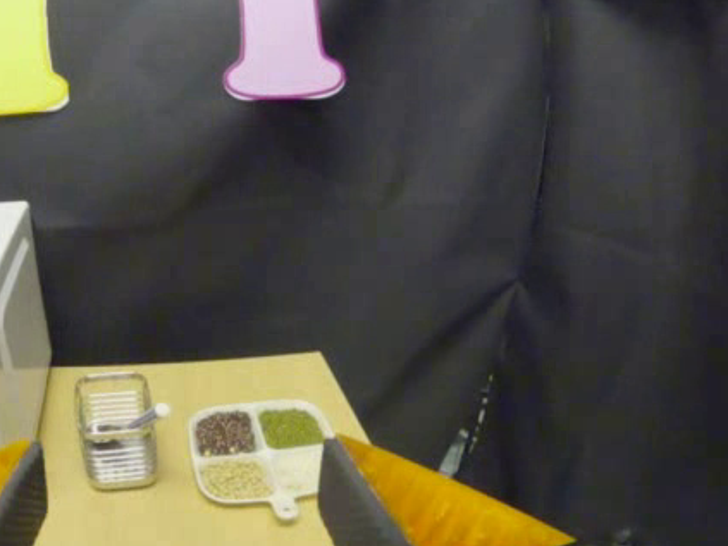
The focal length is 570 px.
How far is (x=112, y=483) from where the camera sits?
0.468 m

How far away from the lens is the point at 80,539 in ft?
1.332

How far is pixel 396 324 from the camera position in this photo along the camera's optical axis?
947 mm

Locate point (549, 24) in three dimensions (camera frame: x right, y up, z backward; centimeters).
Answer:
(33.2, 41.8, -77.2)

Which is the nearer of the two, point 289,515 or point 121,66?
point 289,515

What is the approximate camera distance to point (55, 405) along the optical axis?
58.0 centimetres

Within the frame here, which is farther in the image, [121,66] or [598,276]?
[598,276]

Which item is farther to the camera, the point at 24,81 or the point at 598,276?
the point at 598,276

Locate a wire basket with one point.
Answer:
(117,428)

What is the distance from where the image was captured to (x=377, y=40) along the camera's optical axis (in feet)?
2.439

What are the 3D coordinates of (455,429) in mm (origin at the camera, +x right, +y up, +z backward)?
(210, -363, -1117)

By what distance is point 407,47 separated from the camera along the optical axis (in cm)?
76.1

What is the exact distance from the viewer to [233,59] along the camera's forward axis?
68.2cm

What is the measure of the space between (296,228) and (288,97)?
0.217 metres

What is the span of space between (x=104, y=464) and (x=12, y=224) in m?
0.314

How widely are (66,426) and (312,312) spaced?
1.434 ft

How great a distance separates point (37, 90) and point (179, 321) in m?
0.441

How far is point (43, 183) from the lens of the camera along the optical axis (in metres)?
0.651
